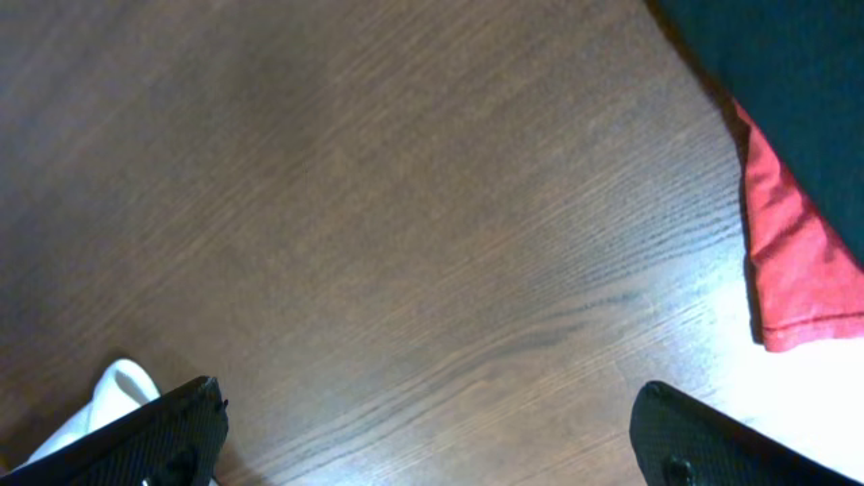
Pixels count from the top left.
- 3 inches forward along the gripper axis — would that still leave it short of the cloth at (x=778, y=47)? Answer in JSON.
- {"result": true}
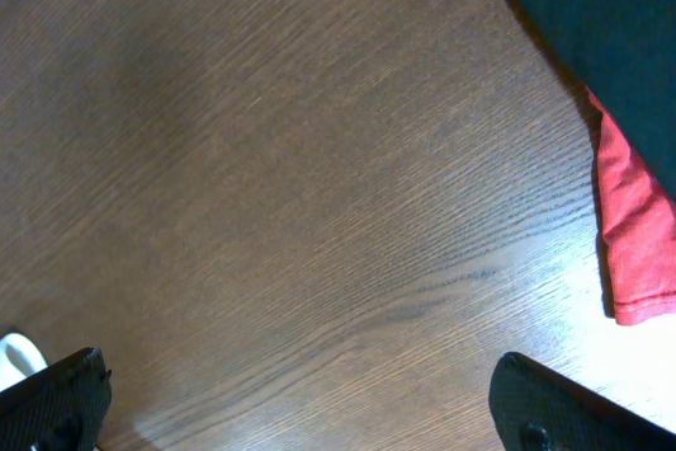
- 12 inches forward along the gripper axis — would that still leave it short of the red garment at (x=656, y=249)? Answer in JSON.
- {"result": false}
